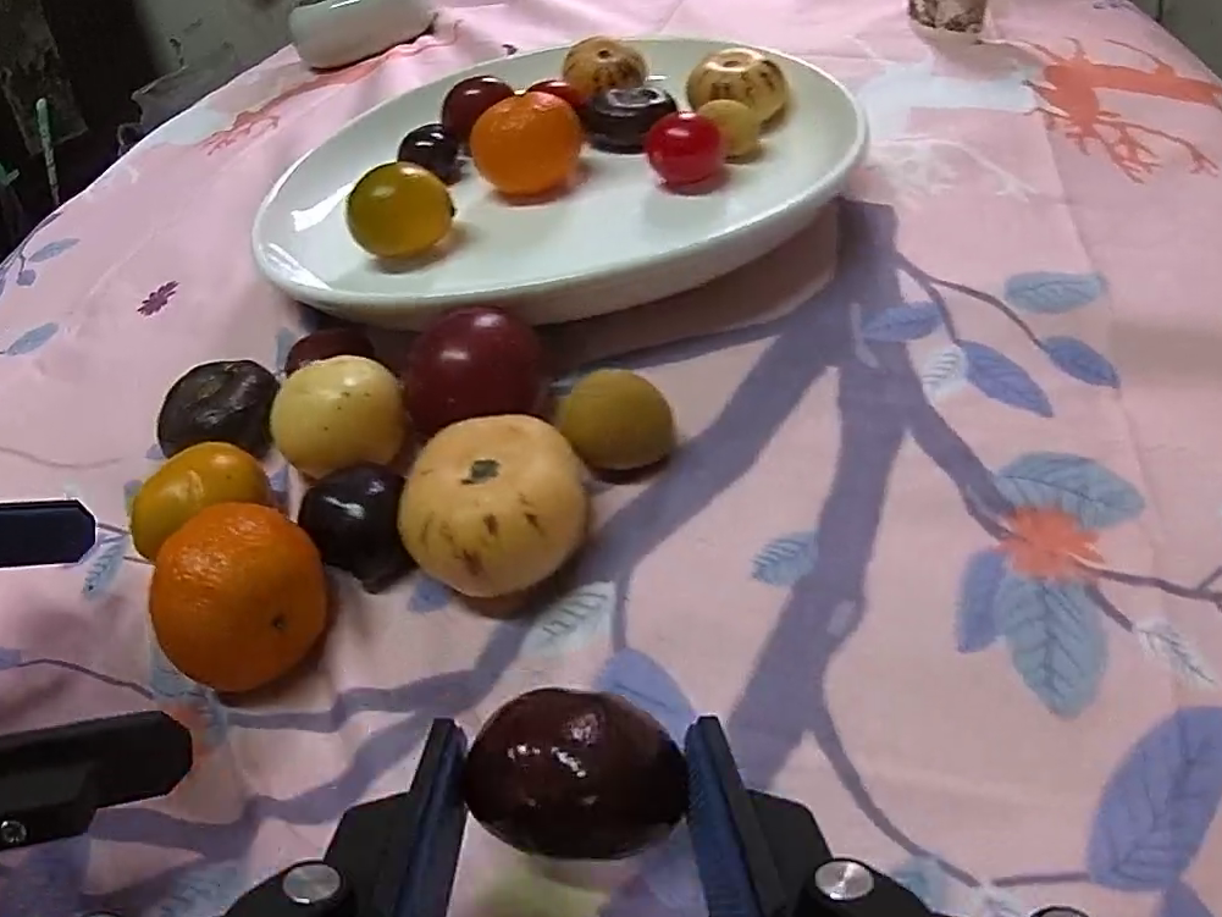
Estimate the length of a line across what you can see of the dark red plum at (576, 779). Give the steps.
Actual span ≈ 2.7 cm
Edge pixels: (576, 690), (576, 860)
Apparent span = 860 - 690 = 170 px
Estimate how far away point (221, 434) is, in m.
0.215
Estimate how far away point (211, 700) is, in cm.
17.1
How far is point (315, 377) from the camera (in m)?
0.192
